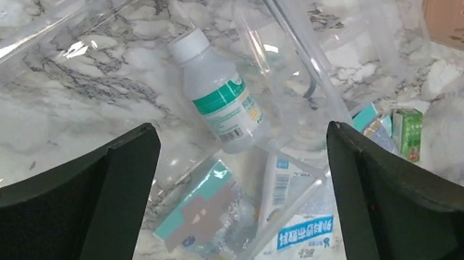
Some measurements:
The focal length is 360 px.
Q: If a curtain were drawn across the photo starting from the left edge, would the green box at <407, 119> be hidden before the centre is? Return JSON.
A: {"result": "no"}
Q: Suppose a half-photo thumbnail must exclude the green box at <407, 119>. Which half, left or right, should it show? Return JSON.
A: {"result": "left"}
